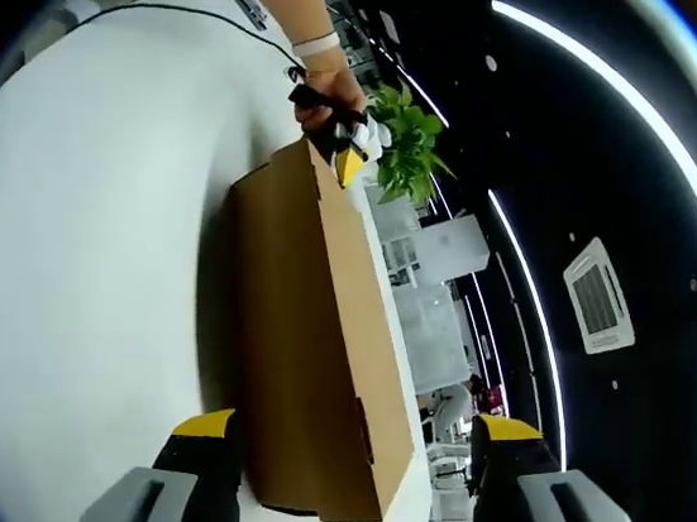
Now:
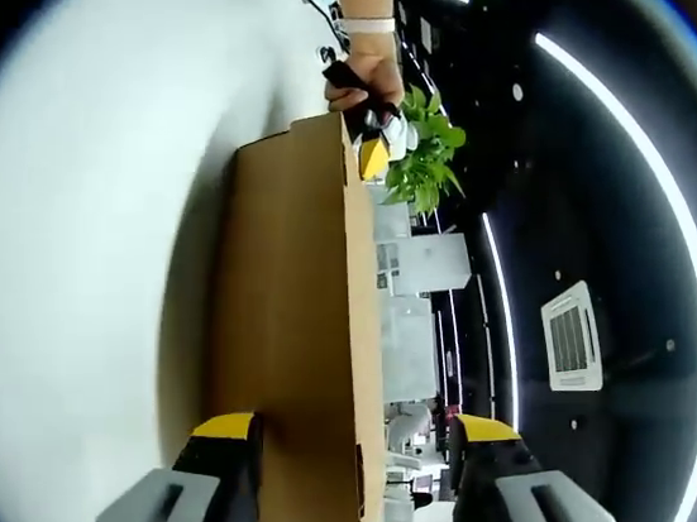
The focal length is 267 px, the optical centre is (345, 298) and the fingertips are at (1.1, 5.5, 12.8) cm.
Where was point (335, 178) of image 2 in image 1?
[310, 196]
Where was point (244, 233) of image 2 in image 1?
[251, 255]
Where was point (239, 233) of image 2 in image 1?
[247, 256]
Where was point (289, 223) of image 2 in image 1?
[282, 241]
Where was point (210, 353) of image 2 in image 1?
[241, 355]
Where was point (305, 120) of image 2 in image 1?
[280, 151]
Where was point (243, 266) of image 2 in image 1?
[254, 281]
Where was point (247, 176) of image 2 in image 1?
[244, 208]
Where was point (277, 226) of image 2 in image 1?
[274, 245]
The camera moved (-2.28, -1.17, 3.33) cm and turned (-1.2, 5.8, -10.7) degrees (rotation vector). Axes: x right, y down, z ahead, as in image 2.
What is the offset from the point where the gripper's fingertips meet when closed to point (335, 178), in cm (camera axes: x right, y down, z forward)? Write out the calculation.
Match in image 1: (310, 196)
Lens distortion: small
Corrected for the turn = (310, 196) rotated by (1.2, -5.8, 10.7) degrees = (303, 181)
Shift in x = 303 - 335 = -32 px
Pixels from centre = 303 - 345 = -42 px
Depth = (focal length × move right - pixels from centre × move ahead) / shift = (267 × (-2.28) - (-42) × 3.33) / (-32) = (-608.76 - (-139.86)) / (-32) = -468.9 / (-32) = 14.7 cm
Right of the camera ≈ -0.6 cm
Down from the camera ≈ -7.1 cm
From the fingertips = (right, down, depth) - fingertips = (-0.6, -7.1, 14.7) - (1.1, 5.5, 12.8) = (-1.7, -12.6, 1.9) cm
Would closing now pinch that exact spot? no
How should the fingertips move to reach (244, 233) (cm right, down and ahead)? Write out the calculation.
Match in image 1: (251, 255)
Lens distortion: too large to triangulate
Depth ≈ 16.3 cm
Right of the camera ≈ -6.6 cm
Down from the camera ≈ -4.3 cm
From the fingertips = (right, down, depth) - fingertips = (-6.6, -4.3, 16.3) - (1.1, 5.5, 12.8) = (-7.7, -9.8, 3.5) cm
Would closing now pinch that exact spot? no
